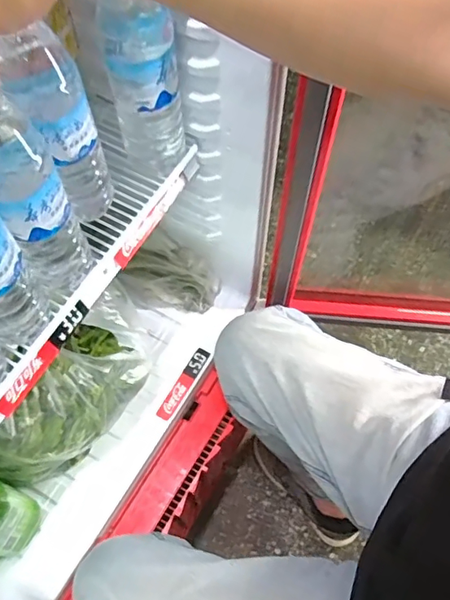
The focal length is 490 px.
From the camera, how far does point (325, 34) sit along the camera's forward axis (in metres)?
0.31

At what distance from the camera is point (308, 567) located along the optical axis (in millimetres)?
522

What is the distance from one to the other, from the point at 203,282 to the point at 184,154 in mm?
255

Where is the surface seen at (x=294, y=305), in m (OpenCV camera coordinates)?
(0.111, 0.013, 0.789)

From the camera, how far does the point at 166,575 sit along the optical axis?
48.9cm

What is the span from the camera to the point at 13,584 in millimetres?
554

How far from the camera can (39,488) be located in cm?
64.9

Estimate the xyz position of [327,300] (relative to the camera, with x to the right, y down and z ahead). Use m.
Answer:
(0.164, 0.005, 0.799)

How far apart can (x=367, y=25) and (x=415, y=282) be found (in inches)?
41.36

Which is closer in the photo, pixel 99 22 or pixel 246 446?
pixel 99 22

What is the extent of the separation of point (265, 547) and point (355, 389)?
55.7 centimetres

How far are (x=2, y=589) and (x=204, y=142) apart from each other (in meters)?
0.57

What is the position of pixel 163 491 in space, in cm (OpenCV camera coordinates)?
(-8.9, 27.6, 66.9)

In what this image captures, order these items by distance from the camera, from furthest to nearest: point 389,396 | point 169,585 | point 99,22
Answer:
point 389,396
point 169,585
point 99,22

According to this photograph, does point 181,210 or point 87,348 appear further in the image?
point 181,210

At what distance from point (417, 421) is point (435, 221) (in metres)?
0.96

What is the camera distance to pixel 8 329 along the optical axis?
422mm

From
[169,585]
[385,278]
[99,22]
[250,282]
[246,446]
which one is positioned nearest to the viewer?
[99,22]

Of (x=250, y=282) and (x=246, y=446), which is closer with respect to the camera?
(x=250, y=282)

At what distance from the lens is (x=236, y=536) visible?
0.95 meters

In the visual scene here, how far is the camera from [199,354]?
755 millimetres

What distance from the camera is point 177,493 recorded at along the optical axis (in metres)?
0.69

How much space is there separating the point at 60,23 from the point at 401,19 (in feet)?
1.09
